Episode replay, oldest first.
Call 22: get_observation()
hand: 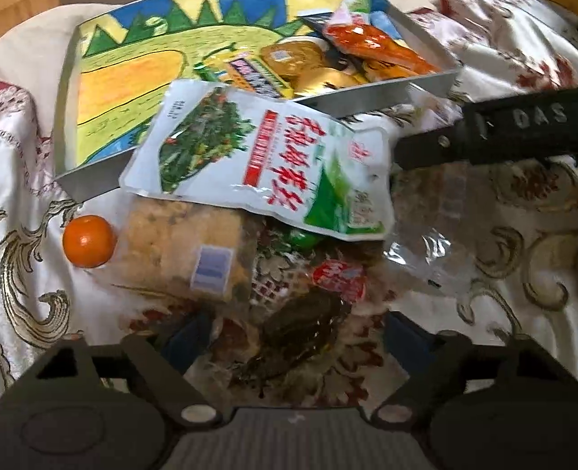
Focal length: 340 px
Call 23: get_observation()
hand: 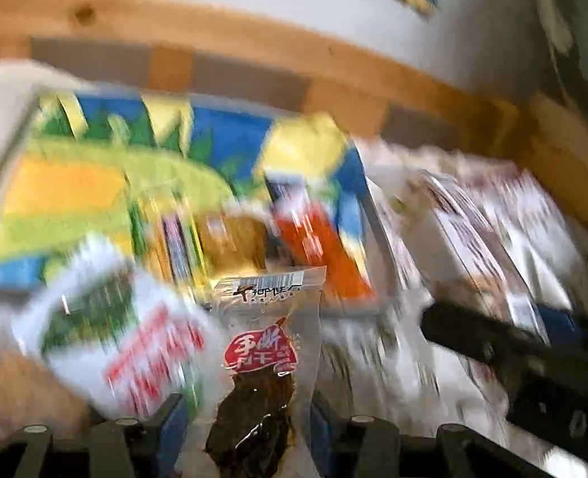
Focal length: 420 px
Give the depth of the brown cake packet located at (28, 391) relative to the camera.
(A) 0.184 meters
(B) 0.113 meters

A

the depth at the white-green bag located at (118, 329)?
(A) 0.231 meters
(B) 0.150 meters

A

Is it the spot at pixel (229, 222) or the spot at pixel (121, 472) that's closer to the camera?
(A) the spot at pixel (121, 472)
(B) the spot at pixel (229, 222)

A

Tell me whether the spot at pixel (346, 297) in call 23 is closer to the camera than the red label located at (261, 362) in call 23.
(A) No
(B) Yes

A

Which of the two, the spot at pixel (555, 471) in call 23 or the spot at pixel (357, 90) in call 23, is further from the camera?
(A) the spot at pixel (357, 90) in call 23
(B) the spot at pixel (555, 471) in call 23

A

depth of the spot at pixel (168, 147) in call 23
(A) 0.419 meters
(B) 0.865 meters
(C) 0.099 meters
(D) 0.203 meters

A

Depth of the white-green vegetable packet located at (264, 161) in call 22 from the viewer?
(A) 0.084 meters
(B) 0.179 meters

B

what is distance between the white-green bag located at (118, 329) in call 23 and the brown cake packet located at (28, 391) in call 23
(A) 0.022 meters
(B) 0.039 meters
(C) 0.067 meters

C

